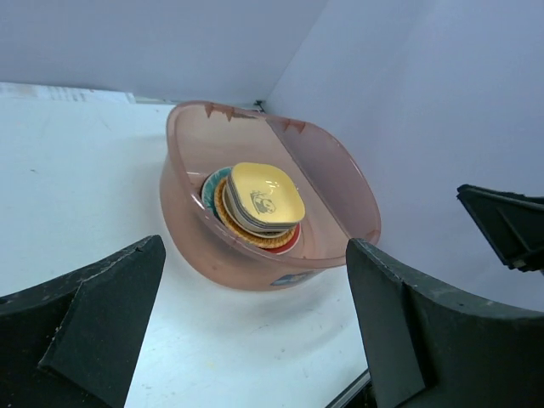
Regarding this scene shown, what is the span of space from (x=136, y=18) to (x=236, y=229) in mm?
449

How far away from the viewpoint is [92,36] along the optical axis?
0.62 metres

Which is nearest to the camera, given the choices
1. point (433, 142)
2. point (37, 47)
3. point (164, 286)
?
point (164, 286)

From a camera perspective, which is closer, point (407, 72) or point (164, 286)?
point (164, 286)

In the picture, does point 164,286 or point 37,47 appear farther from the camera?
point 37,47

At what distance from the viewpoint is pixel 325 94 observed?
871 millimetres

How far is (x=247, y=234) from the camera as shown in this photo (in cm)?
60.0

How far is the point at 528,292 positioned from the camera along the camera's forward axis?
62.2cm

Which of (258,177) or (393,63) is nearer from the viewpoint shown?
(258,177)

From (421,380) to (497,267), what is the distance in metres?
0.71

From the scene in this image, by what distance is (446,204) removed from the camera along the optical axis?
0.70 meters

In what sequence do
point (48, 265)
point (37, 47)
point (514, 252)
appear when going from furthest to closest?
point (37, 47) > point (48, 265) > point (514, 252)

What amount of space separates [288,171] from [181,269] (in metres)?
0.38

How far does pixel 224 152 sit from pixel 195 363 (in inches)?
16.23

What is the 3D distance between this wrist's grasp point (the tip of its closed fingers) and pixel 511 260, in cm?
29.5

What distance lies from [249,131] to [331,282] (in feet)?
1.17

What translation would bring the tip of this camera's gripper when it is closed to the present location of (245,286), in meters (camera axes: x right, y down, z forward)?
(-0.029, 0.116, 0.413)

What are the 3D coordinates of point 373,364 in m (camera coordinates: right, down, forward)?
(0.037, 0.053, 0.112)

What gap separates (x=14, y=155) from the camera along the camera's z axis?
0.52 meters

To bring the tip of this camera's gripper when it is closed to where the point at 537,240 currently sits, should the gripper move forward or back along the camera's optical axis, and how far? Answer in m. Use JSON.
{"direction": "forward", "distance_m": 0.155}

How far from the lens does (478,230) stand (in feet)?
2.18

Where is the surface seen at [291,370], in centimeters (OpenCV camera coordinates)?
(4.1, 26.4, 53.7)

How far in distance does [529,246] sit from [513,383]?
330mm

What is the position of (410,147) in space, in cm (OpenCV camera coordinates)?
(32.1, -13.2, 73.5)

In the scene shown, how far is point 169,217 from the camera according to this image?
56.1 cm

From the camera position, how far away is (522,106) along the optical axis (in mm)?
580

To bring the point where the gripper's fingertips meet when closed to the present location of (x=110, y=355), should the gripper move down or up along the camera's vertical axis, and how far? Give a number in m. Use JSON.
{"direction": "down", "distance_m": 0.029}
